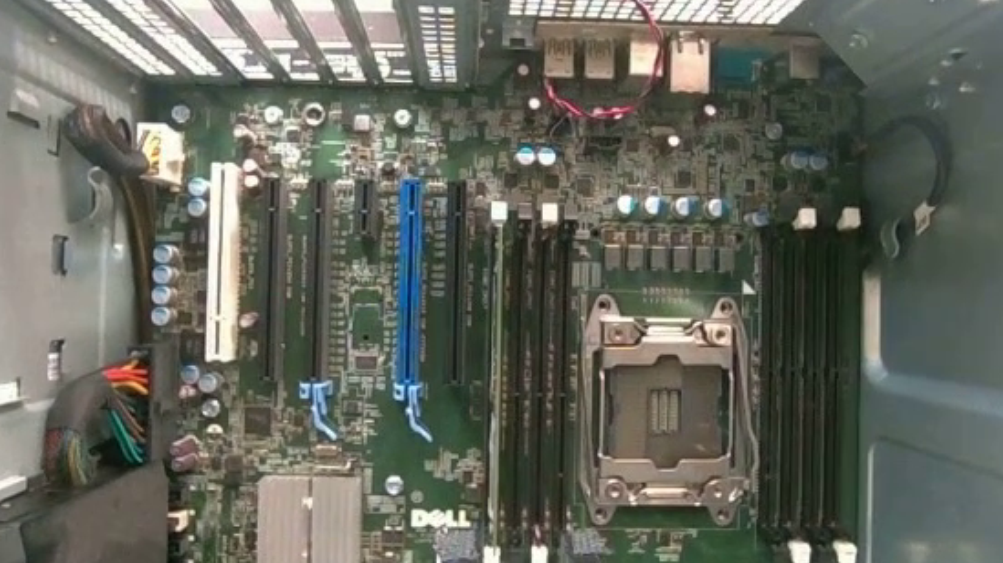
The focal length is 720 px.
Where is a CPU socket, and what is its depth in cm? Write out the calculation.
Location: (667, 437)
Edges: (666, 318), (666, 505)
Apparent size = 505 - 318 = 187 px
Physical size: about 8.3 cm
Depth = focal length * physical size / apparent size = 720 * 8.3 / 187 = 32.0 cm
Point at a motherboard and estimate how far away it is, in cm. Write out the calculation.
Location: (485, 324)
Edges: (181, 352), (855, 348)
Apparent size = sqrt((855 - 181)^2 + (352 - 348)^2) = 674 px
Physical size: about 30.5 cm
Depth = focal length * physical size / apparent size = 720 * 30.5 / 674 = 32.6 cm
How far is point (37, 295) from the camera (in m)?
0.250
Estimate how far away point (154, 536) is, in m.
0.282
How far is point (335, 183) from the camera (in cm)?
32.5
